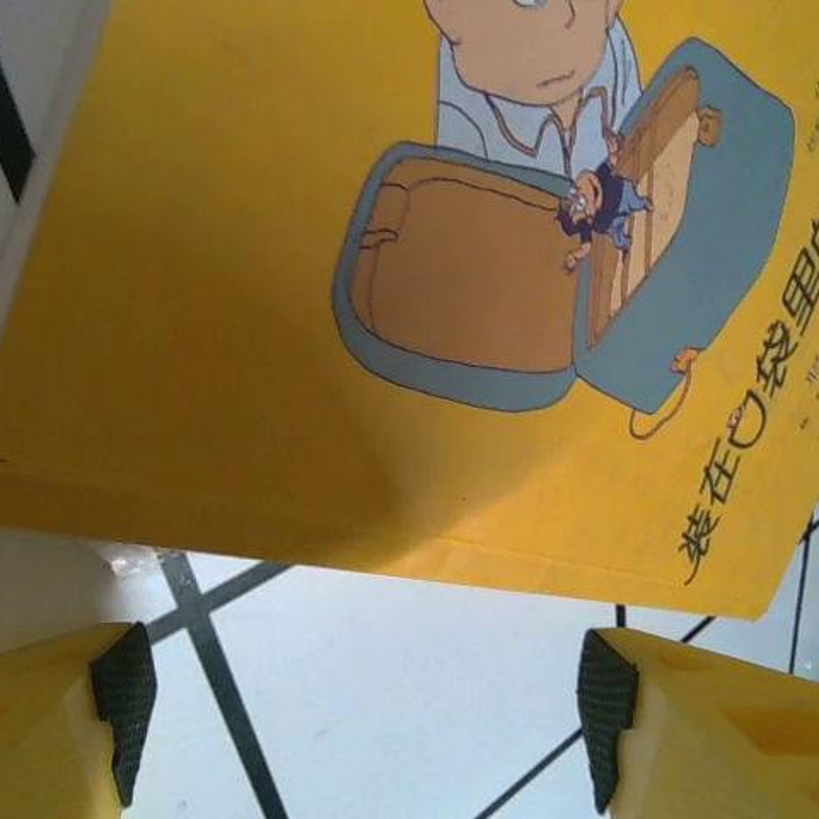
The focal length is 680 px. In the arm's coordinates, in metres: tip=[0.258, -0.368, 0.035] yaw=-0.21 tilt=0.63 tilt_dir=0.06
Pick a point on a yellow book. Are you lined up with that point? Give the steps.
Yellow book: at (500, 294)
Going straight down, the gripper lands at: (282, 584)
Gap right in the image ≈ 0.034 m
Gap up in the image ≈ 0.046 m
Image right, in the arm's axes = (cos(yaw), sin(yaw)) = (cos(-0.21), sin(-0.21)) = (0.978, -0.208)
Image up, in the arm's axes = (-sin(yaw), cos(yaw)) = (0.208, 0.978)
Move = gap right × image right + gap up × image up = 0.034 × (0.978, -0.208) + 0.046 × (0.208, 0.978) = (0.043, 0.038) m
Goal = tip + move = (0.258, -0.368) + (0.043, 0.038) = (0.301, -0.330) m
Length of the move = √(0.043² + 0.038²) = 0.057 m
Lined up (within 0.02 m)? 0.057 ≥ 0.02, so no
